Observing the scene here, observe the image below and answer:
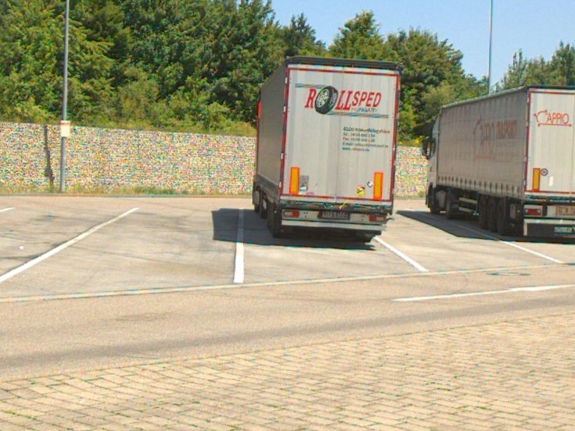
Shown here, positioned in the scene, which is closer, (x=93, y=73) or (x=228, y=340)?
(x=228, y=340)

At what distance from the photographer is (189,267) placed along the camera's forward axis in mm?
20960

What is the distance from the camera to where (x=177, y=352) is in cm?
1075

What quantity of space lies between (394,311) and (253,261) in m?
8.54

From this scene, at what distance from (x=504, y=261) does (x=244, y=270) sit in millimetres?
6933

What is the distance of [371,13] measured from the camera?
230 feet

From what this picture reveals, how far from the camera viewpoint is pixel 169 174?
173 feet

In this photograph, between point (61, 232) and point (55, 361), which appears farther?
point (61, 232)

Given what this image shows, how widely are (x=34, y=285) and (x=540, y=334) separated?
8.28m

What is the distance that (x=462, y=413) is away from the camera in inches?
302

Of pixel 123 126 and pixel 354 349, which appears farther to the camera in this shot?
pixel 123 126

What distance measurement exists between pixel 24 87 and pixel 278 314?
37.9 metres

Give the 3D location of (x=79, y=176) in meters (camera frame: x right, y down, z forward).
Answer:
(-8.50, -1.53, 49.09)

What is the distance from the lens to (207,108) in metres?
58.4

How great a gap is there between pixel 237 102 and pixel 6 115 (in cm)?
1348

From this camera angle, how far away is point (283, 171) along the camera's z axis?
26.3m

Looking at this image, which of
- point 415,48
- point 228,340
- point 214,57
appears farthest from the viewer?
point 415,48

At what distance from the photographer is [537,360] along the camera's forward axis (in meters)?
9.90

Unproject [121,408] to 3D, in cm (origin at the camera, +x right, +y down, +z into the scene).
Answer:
(-102, 113, 742)

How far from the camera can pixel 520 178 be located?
32497mm

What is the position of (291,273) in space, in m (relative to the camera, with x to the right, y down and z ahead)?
(0.06, 0.95, 20.68)

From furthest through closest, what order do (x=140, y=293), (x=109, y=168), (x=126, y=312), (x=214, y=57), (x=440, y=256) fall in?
(x=214, y=57), (x=109, y=168), (x=440, y=256), (x=140, y=293), (x=126, y=312)

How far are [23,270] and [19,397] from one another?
1163cm
